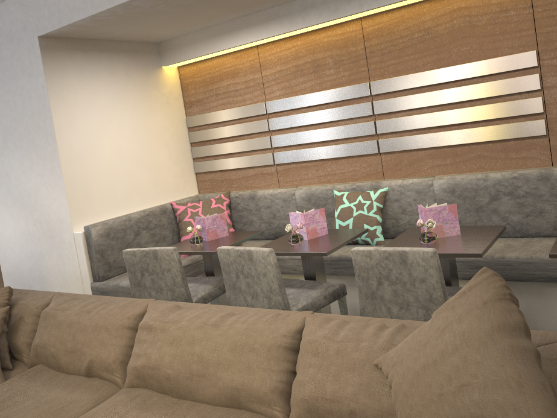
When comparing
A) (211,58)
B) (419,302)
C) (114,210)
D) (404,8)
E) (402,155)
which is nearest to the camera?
(419,302)

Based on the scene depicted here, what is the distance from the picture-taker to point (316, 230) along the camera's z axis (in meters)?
3.12

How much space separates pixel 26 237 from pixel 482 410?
3.75 m

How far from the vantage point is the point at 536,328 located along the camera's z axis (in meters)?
2.95

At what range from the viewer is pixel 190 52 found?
424cm

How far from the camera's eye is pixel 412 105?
3.50 metres

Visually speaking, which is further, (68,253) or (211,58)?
(211,58)

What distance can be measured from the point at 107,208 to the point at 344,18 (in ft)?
7.22

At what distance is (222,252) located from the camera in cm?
274

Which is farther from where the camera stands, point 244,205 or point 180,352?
point 244,205

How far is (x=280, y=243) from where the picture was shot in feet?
10.2

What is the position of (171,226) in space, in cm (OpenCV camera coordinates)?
(-84, 14, 426)

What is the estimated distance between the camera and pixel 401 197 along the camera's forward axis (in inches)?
138

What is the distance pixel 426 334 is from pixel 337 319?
1.87 ft

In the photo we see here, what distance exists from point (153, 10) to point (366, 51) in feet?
4.76

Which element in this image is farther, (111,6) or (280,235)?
(280,235)

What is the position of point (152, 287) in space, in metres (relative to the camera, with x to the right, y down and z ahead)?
(-0.71, 0.44, 3.09)

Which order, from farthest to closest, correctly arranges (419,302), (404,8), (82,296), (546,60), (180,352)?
(404,8), (546,60), (82,296), (419,302), (180,352)

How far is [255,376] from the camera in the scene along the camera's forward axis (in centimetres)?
182

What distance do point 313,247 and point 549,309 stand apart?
1296mm

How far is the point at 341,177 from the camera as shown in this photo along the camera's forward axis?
393 centimetres

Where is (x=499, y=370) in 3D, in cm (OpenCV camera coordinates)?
(47, 34, 116)

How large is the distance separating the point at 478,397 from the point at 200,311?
3.94ft
